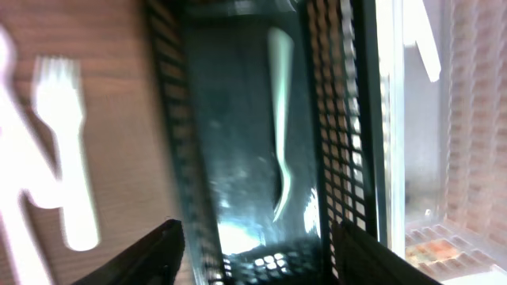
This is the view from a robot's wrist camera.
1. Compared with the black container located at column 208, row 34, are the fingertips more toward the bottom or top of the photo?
bottom
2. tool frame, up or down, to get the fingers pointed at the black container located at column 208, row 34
up
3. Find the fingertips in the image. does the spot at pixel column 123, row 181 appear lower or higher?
higher
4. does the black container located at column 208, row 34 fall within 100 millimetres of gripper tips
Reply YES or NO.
NO
